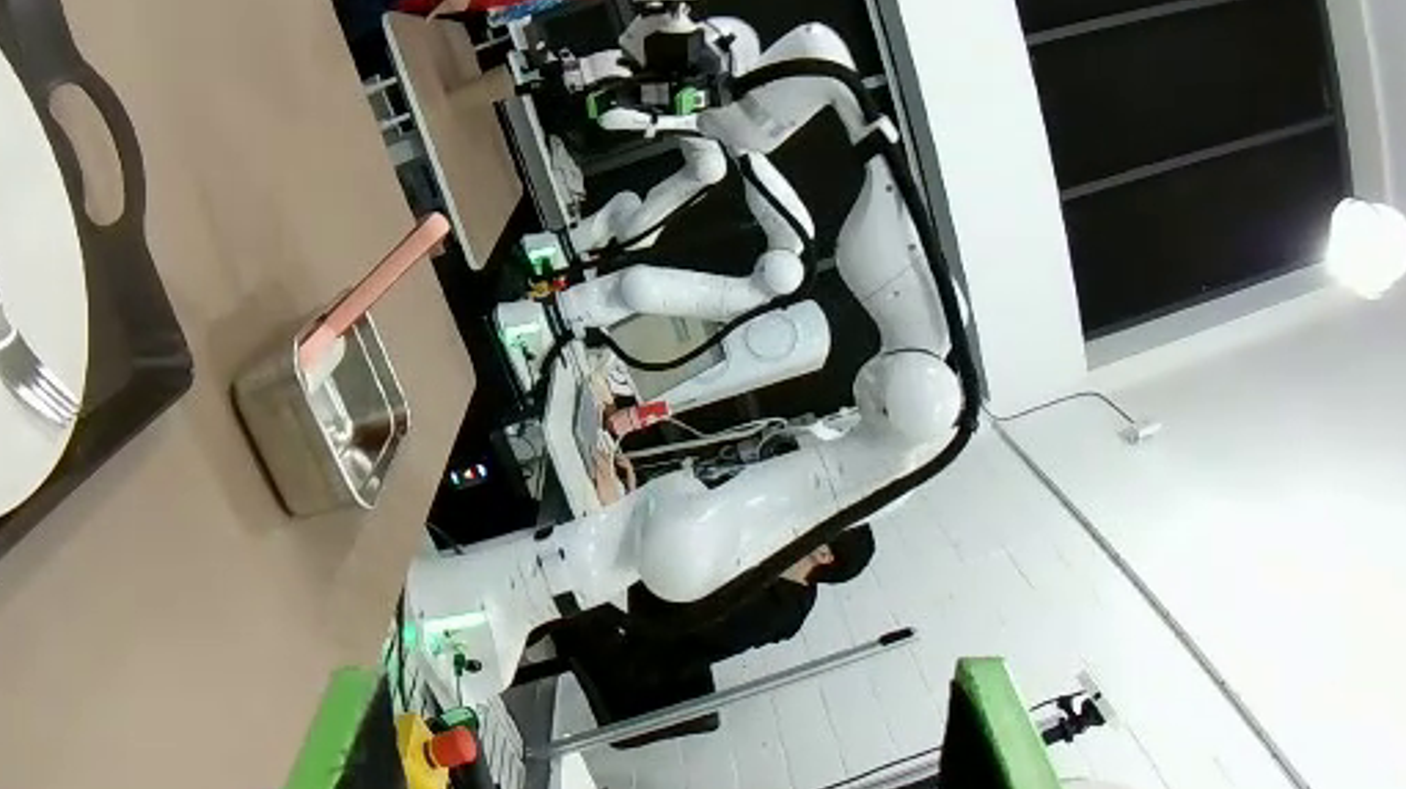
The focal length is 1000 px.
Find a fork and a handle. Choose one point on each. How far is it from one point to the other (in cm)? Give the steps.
Fork: at (17, 364), depth: about 37.2 cm
Handle: at (433, 226), depth: about 64.7 cm
Difference across the image: about 16.3 cm
Depth difference = 64.7 - 37.2 = 27.5 cm
Straight-line distance = sqrt(difference across the image^2 + depth difference^2) = sqrt(16.3^2 + 27.5^2) = 32.0 cm
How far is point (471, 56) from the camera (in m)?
2.807
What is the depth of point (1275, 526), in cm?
343.7
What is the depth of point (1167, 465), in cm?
408.3
